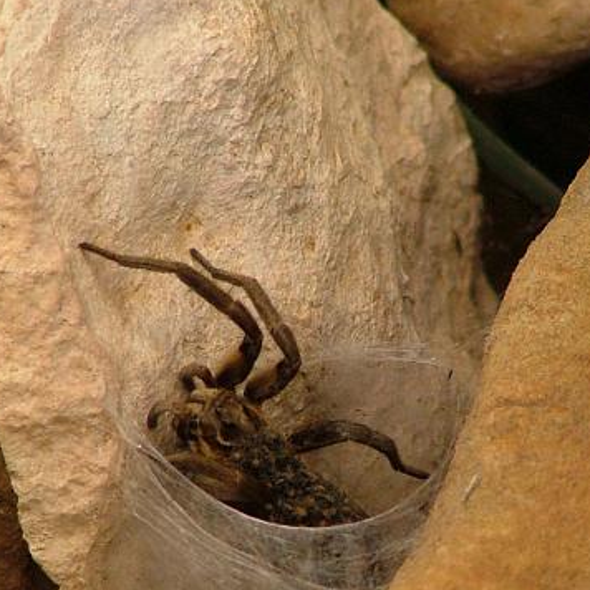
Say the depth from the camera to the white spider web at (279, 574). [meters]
0.210 meters.

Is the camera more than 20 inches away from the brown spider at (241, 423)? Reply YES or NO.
NO.

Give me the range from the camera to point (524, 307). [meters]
0.188 meters.

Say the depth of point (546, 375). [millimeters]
182 millimeters.

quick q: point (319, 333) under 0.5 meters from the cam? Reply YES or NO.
YES.

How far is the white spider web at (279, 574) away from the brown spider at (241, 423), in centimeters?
1.8 centimeters.

